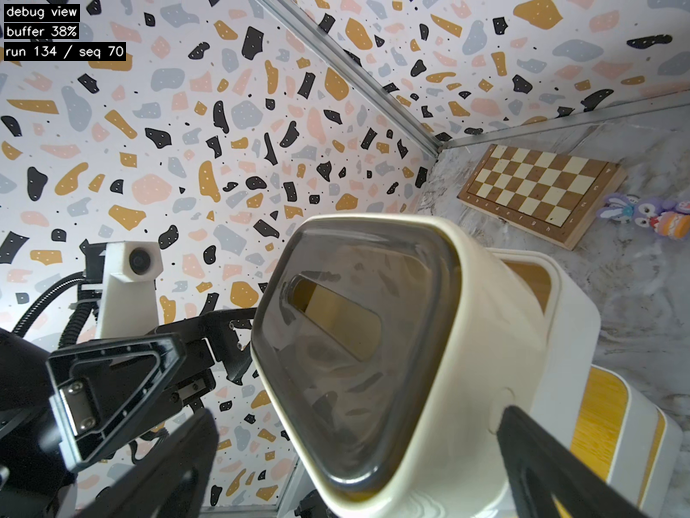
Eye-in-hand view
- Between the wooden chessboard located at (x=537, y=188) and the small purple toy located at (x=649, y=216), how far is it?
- As the crow flies, the small purple toy located at (x=649, y=216) to the wooden chessboard located at (x=537, y=188) is 14.9 cm.
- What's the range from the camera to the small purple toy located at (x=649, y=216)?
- From the lens, the small purple toy located at (x=649, y=216) is about 33.0 cm away.
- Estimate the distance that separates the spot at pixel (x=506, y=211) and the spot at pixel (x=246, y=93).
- The estimated distance from the spot at pixel (x=246, y=93) to the spot at pixel (x=506, y=211) is 55.1 cm.
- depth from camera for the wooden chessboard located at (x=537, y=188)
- From the lens, the wooden chessboard located at (x=537, y=188) is about 45.6 cm away.
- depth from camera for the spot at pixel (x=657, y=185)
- The camera sees the spot at pixel (x=657, y=185) at a depth of 35.5 cm.
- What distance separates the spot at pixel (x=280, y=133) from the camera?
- As far as I can tell, the spot at pixel (x=280, y=133) is 64.5 cm from the camera.
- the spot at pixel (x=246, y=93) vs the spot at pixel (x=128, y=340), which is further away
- When the spot at pixel (x=246, y=93) and the spot at pixel (x=128, y=340) are compared by camera distance, the farther is the spot at pixel (x=246, y=93).
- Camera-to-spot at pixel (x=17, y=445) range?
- The photo places the spot at pixel (x=17, y=445) at a depth of 24.2 cm.
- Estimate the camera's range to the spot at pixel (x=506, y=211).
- The spot at pixel (x=506, y=211) lies at roughly 48.9 cm from the camera.
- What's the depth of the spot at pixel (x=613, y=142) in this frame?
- In this image, the depth of the spot at pixel (x=613, y=142) is roughly 41.6 cm.
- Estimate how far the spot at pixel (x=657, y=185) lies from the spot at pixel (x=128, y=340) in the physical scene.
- The distance from the spot at pixel (x=128, y=340) to the spot at pixel (x=657, y=185) is 57.7 cm.
